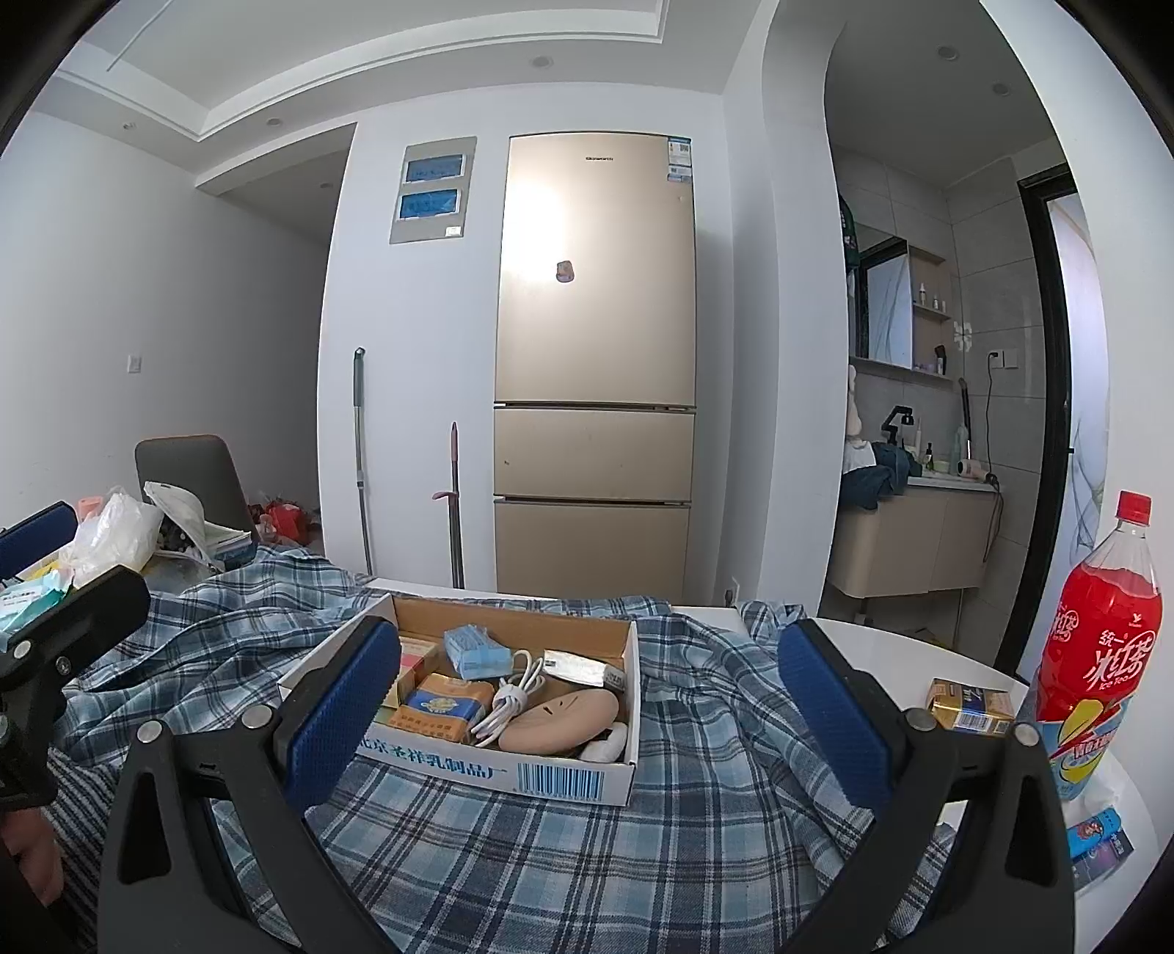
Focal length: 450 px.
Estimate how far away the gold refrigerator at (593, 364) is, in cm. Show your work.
Real size ≈ 51.2 cm
Edge pixels: (497, 362), (695, 368)
Size in the image = sqrt((695 - 497)^2 + (368 - 362)^2) = 198 px
Depth = focal length * real size / size in the image = 450 * 51.2 / 198 = 116.4 cm
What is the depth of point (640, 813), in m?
0.213
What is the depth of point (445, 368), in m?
1.627
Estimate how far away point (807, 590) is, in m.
1.286
